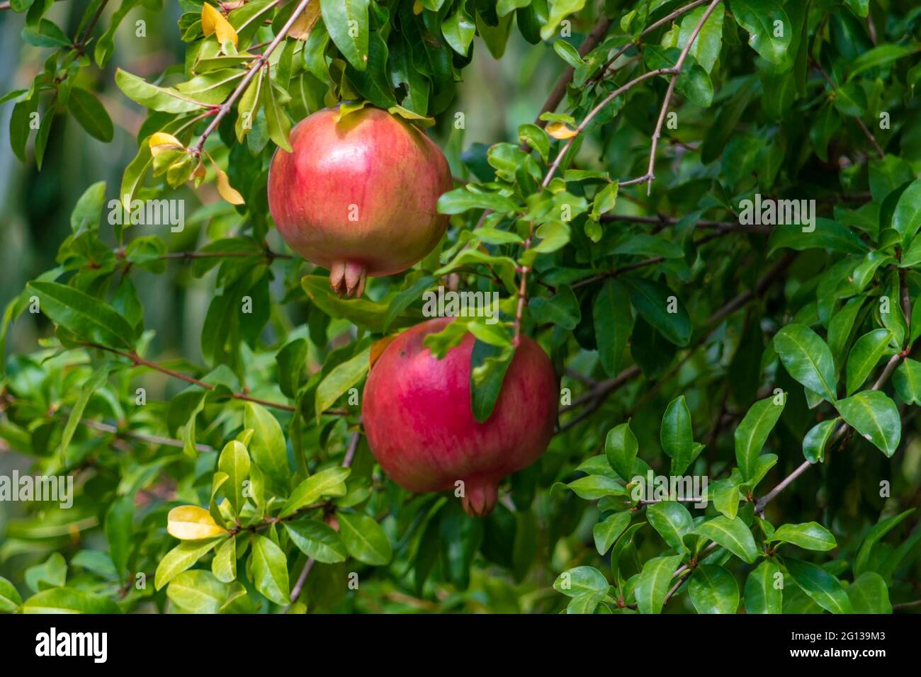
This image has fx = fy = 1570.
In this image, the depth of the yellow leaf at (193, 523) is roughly 677 mm.
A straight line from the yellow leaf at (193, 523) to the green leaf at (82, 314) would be 158 mm long.
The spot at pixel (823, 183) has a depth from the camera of 861 mm.
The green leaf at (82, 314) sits 783 mm from the camera.
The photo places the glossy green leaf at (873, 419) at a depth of 620 mm.
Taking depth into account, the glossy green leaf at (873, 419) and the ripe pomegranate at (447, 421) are 170 mm apart.
